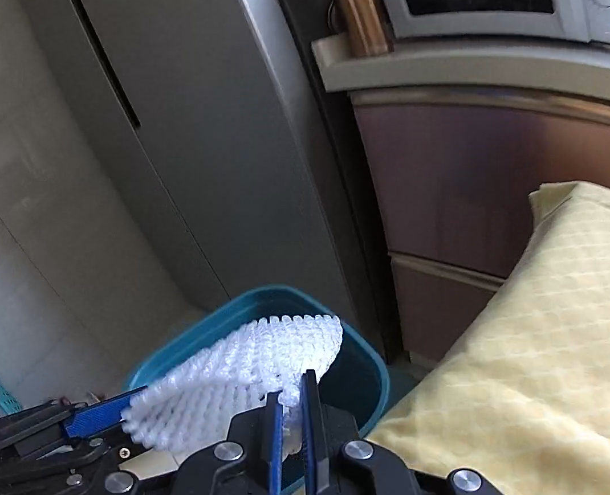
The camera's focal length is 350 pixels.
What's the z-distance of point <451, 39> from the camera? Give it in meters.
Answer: 0.501 m
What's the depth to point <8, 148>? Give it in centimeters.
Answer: 83.6 cm
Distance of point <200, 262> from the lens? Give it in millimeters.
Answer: 1082 mm
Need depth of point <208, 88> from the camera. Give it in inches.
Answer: 21.7 in
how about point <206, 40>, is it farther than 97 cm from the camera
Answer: no
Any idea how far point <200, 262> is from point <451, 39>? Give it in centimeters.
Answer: 92.8 cm
